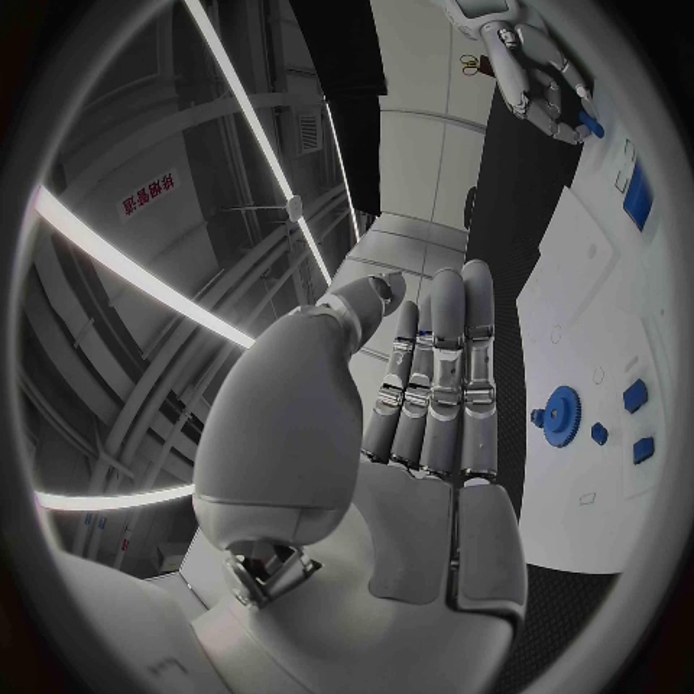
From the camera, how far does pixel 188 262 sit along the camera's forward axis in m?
1.57

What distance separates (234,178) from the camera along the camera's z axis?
196.0cm

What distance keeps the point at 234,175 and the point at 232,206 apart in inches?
13.15

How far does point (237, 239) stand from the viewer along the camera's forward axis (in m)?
2.40

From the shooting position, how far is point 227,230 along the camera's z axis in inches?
86.80

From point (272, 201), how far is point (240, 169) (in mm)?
777

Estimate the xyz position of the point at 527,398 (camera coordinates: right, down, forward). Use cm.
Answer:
(24.5, 5.6, 20.7)

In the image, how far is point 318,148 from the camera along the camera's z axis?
9.641 ft

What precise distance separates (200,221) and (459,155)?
2390 millimetres

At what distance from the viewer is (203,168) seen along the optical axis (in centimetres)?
154.0

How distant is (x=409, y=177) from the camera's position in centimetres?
141.7

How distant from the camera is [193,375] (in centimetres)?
170.6

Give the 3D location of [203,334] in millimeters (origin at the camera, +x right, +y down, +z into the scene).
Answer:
(-1454, -103, 1642)

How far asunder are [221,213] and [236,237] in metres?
0.38

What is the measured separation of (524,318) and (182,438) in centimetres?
262.4

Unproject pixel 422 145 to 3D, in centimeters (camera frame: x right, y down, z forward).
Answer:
(53.6, -120.1, 112.1)

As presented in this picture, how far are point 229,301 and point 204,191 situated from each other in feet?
3.85

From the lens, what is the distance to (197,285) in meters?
1.75
